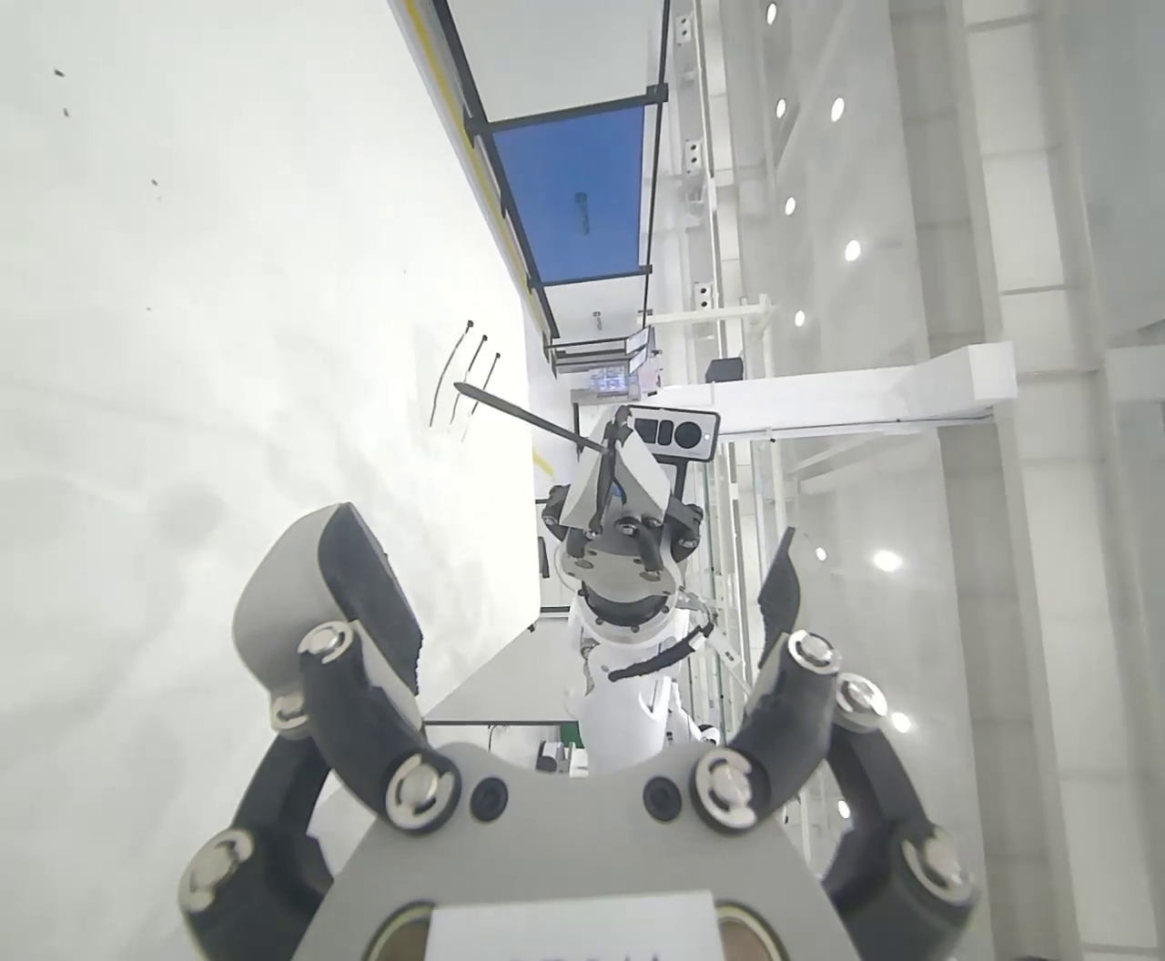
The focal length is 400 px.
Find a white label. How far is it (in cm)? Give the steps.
Position in the image: (653, 925)
Opposite edges: (430, 925), (716, 925)
Apparent size = 716 - 430 = 286 px
Actual size ≈ 3.3 cm
Distance = focal length * actual size / apparent size = 400 * 3.3 / 286 = 4.6 cm
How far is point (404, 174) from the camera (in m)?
0.331
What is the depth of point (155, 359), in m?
0.149
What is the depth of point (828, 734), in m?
0.072
